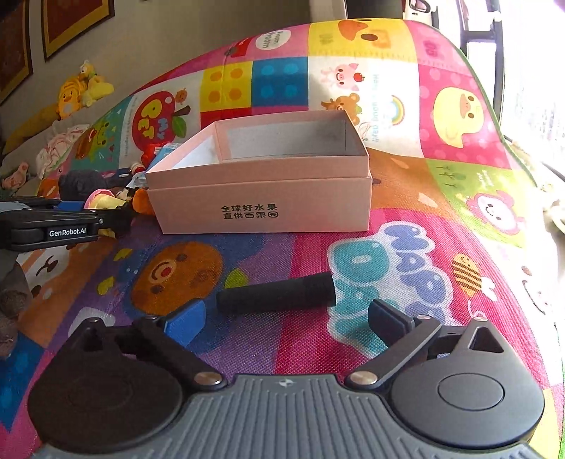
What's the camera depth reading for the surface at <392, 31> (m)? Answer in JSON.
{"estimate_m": 0.356}
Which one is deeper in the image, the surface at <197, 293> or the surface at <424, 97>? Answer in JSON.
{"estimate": "surface at <424, 97>"}
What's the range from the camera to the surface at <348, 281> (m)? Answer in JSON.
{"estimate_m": 0.180}
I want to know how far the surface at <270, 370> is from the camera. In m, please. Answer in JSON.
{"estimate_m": 0.134}
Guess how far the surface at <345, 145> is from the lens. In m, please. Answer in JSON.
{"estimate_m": 0.360}
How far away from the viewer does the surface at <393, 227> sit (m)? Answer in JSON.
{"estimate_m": 0.219}
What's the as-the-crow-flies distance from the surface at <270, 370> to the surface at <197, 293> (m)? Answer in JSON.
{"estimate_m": 0.084}
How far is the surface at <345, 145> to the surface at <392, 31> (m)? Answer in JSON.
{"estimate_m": 0.284}
